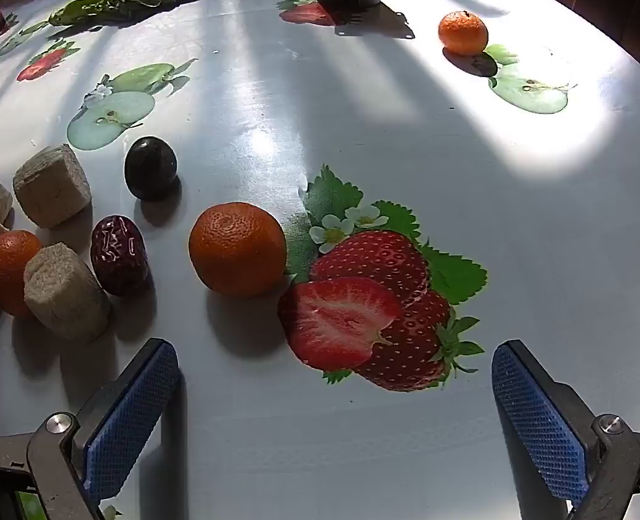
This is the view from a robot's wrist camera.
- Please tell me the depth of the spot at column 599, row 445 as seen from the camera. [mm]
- 57 mm.
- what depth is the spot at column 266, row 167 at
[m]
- 0.160 m.
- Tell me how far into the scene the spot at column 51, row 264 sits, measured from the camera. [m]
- 0.101 m.
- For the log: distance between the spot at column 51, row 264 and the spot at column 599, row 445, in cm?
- 15.7 cm.
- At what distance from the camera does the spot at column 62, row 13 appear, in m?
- 0.280 m.
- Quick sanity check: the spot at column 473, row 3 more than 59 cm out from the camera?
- No.
